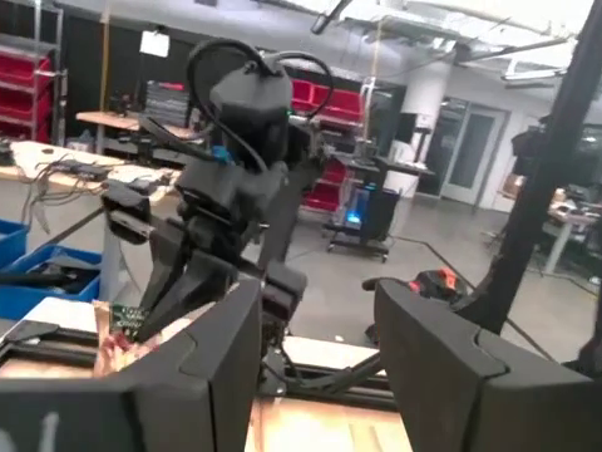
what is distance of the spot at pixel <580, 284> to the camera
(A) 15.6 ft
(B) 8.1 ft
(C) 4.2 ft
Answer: (A)
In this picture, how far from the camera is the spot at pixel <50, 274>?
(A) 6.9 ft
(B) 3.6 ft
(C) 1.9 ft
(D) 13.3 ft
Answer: (A)
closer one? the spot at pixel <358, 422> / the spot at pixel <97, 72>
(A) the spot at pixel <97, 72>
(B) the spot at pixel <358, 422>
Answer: (B)
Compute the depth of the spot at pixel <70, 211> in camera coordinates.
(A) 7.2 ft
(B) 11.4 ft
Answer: (B)
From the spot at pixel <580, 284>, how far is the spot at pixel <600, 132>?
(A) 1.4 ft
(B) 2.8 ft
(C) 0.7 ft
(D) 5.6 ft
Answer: (D)
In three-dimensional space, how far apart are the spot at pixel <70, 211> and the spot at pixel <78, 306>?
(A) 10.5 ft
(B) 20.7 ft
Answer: (A)
